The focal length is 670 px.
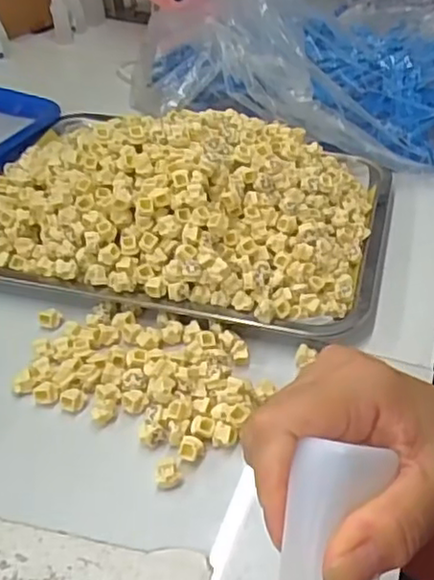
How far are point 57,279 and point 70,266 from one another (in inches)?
0.59

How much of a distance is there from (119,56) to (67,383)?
57.6cm

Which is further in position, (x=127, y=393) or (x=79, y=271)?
(x=79, y=271)

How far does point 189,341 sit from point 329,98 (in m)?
0.311

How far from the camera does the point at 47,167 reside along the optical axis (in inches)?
22.02

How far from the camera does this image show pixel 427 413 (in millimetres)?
237

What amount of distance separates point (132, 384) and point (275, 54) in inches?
13.09

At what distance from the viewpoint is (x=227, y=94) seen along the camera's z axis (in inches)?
24.21

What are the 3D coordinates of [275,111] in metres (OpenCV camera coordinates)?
(0.056, -0.168, 0.623)

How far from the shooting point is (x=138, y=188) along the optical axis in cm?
52.2

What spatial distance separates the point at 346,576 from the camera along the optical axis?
198 millimetres

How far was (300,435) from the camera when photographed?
222 millimetres

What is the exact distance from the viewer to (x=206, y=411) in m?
0.426

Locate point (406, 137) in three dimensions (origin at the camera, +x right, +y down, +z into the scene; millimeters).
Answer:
(185, -149, 632)

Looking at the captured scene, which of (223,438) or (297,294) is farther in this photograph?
(297,294)

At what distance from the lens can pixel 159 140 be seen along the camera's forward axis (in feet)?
1.777

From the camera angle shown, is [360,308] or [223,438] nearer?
[223,438]

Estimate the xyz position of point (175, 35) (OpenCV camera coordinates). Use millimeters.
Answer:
(-42, -268, 705)

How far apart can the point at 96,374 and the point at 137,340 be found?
42 millimetres

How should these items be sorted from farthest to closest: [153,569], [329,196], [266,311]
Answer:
[329,196] → [266,311] → [153,569]

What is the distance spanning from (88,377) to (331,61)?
0.426 meters

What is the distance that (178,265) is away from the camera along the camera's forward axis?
48.5 cm

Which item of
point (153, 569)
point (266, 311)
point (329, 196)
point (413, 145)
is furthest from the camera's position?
point (413, 145)
